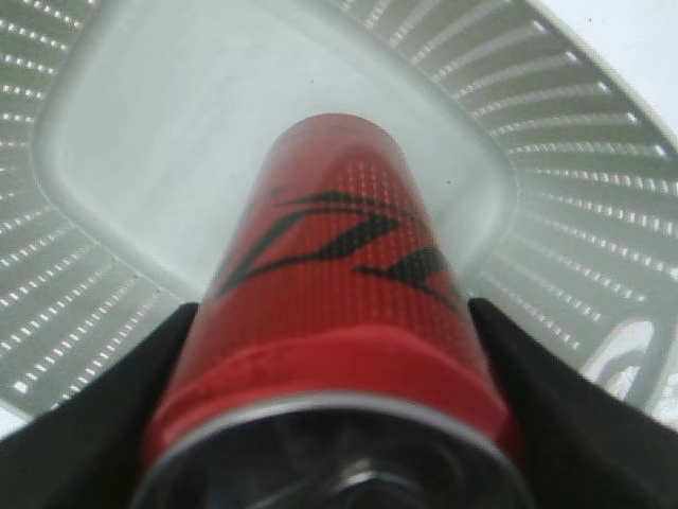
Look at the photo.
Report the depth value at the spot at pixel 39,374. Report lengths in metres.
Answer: Maybe 0.147 metres.
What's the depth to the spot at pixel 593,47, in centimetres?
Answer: It's roughly 20.5 centimetres from the lens.
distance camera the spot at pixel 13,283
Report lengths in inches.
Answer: It's roughly 6.6 inches from the lens.
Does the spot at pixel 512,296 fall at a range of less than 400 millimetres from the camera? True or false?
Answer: True.
